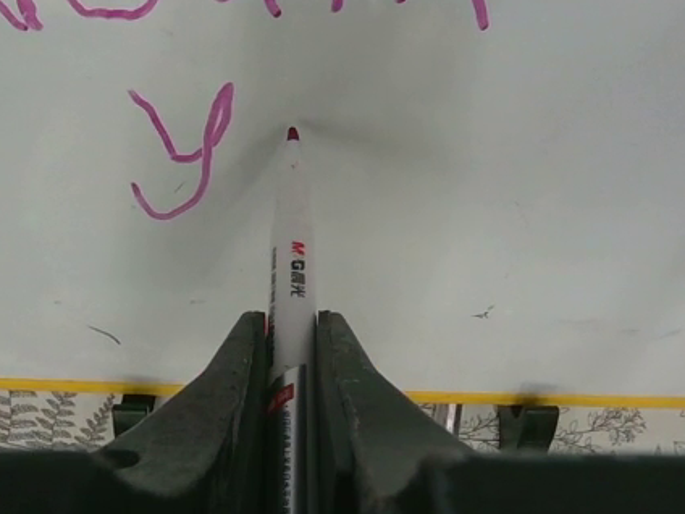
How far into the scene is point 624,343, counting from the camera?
0.255m
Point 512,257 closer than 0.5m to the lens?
Yes
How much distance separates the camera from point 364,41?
0.175m
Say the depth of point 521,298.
0.236m
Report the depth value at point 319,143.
0.193m
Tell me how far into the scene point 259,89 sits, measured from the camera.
0.182m
